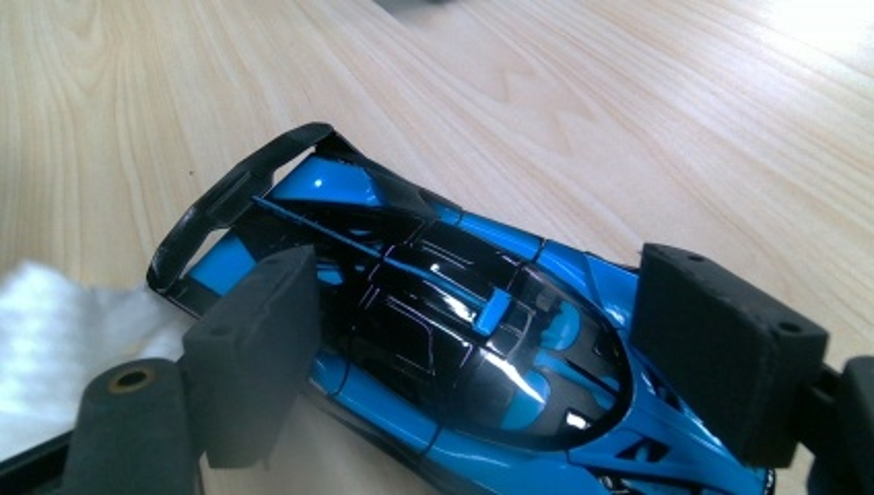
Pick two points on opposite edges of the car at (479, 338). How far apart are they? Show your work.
Real size ≈ 6.4 cm
Endpoints: (418, 468), (529, 233)
Apparent size = √((529 − 418)² + (468 − 233)²) = 260 px
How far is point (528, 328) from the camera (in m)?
0.099
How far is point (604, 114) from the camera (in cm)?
18.4
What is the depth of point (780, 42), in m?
0.204
